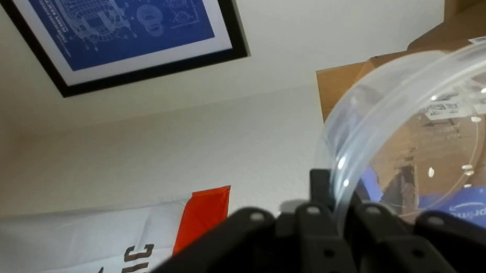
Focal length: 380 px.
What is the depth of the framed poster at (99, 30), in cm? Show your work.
True span ≈ 79.0 cm
Endpoints: (17, 30), (242, 30)
Span in pixels = 242 - 17 = 225 px
Distance = focal length * true span / span in pixels = 380 * 79.0 / 225 = 133.4 cm
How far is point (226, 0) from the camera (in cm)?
127.3
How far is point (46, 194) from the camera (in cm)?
127.6
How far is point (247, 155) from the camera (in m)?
1.187
